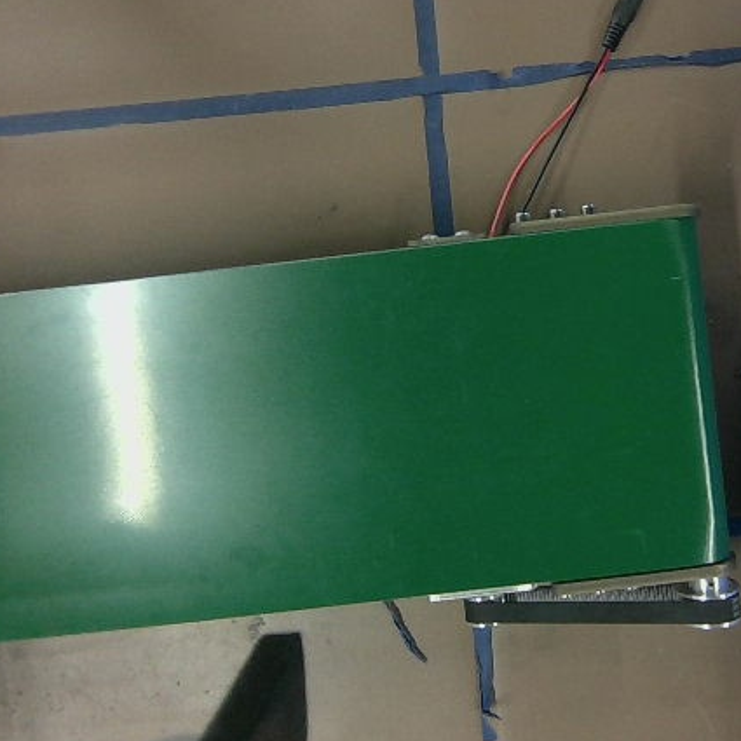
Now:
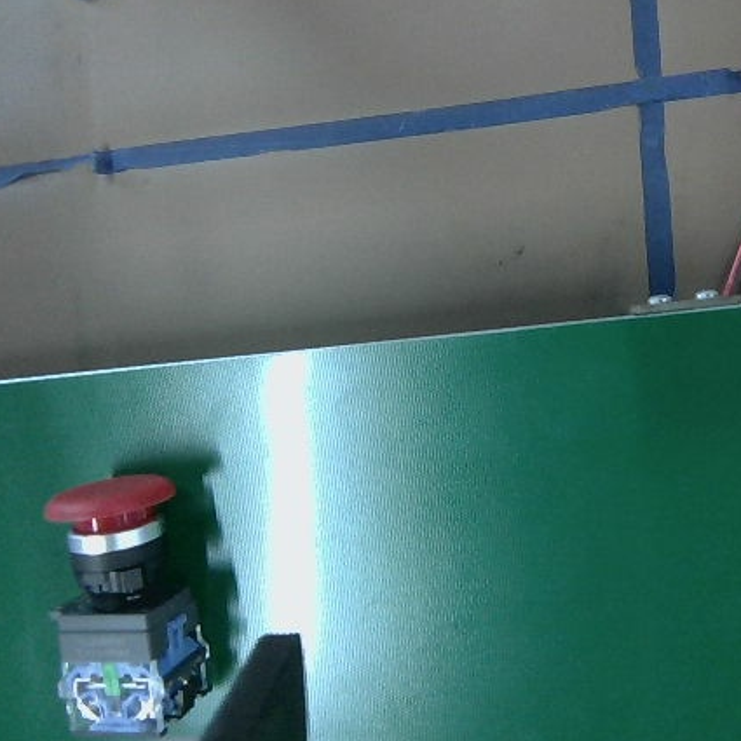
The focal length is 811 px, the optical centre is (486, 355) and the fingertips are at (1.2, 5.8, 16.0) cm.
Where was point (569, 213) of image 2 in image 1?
[371, 178]
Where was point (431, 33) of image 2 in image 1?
[258, 32]
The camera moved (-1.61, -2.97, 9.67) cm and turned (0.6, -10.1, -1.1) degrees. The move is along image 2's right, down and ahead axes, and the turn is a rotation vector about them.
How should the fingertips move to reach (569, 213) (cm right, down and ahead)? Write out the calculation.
Match in image 1: (371, 178)
Lens distortion: small
Corrected for the turn = (371, 178) rotated by (-0.6, 10.1, 1.1) degrees = (518, 188)
Parallax in x = 518 - 569 = -51 px
Pixels from centre = 518 - 486 = 32 px
Depth = (focal length * move right - pixels from centre * move ahead) / parallax = (811 * (-1.61) - 32 * 9.67) / (-51) = (-1305.71 - 309.44) / (-51) = -1615.15 / (-51) = 31.7 cm
Right of the camera = (x - centre x) * depth / focal length = (569 - 486) * 31.7 / 811 = 3.2 cm
Down from the camera = (y - centre y) * depth / focal length = (213 - 355) * 31.7 / 811 = -5.6 cm
Offset = (right, down, depth) - fingertips = (3.2, -5.6, 31.7) - (1.2, 5.8, 16.0) = (2.0, -11.4, 15.7) cm
Is that point where the fingertips would close? no
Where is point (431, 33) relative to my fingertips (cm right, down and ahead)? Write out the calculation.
Match in image 1: (258, 32)
Lens distortion: small
Corrected for the turn = (258, 32) rotated by (-0.6, 10.1, 1.1) degrees = (413, 49)
Parallax in x = 413 - 431 = -18 px
Pixels from centre = 413 - 486 = -73 px
Depth = (focal length * move right - pixels from centre * move ahead) / parallax = (811 * (-1.61) - (-73) * 9.67) / (-18) = (-1305.71 - (-705.91)) / (-18) = -599.8 / (-18) = 33.3 cm
Right of the camera = (x - centre x) * depth / focal length = (431 - 486) * 33.3 / 811 = -2.3 cm
Down from the camera = (y - centre y) * depth / focal length = (33 - 355) * 33.3 / 811 = -13.2 cm
Offset = (right, down, depth) - fingertips = (-2.3, -13.2, 33.3) - (1.2, 5.8, 16.0) = (-3.5, -19.0, 17.3) cm
Is that point where the fingertips would close? no
